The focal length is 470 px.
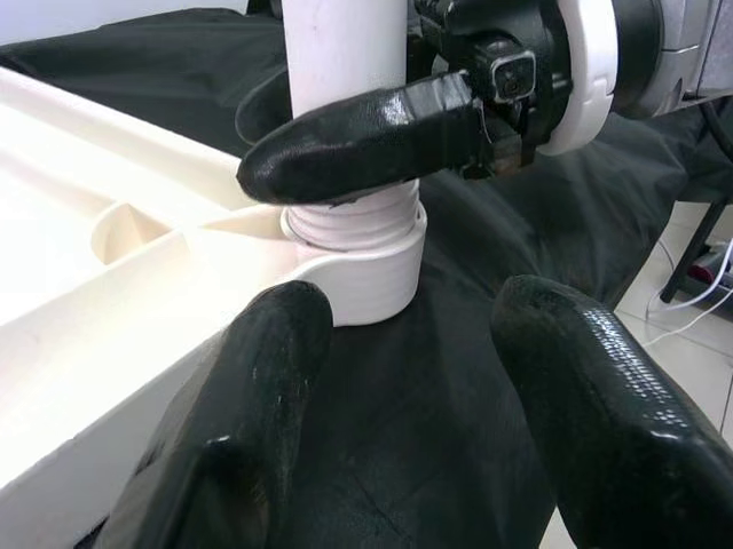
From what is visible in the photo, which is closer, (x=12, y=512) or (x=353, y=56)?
(x=12, y=512)

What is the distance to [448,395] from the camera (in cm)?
15.3

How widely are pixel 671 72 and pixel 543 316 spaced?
103 millimetres

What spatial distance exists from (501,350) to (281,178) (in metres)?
0.070

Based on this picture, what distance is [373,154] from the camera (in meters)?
0.119

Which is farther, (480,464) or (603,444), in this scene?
(480,464)

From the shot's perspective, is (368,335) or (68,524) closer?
(68,524)

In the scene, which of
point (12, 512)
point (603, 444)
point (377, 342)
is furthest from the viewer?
point (377, 342)

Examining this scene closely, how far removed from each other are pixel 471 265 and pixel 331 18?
0.120 m

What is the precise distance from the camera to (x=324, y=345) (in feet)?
0.314

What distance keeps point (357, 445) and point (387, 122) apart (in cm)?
9.2

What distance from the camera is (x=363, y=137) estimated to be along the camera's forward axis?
117mm

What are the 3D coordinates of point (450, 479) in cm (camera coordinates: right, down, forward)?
(2.2, 5.9, 13.1)

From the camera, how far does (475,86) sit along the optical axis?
122 mm

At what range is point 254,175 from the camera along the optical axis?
0.412ft

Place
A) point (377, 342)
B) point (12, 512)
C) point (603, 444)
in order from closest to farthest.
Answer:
point (603, 444)
point (12, 512)
point (377, 342)

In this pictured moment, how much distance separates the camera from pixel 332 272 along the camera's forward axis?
0.510 ft

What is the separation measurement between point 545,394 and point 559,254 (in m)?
0.160

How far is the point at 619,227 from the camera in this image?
0.238 meters

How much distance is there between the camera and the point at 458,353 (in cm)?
16.8

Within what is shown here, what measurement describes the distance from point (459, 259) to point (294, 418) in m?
0.154

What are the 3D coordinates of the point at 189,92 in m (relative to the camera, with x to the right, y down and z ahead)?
(-0.141, -0.137, 0.355)

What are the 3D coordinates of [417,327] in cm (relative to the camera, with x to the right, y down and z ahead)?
(1.7, 2.2, 17.8)
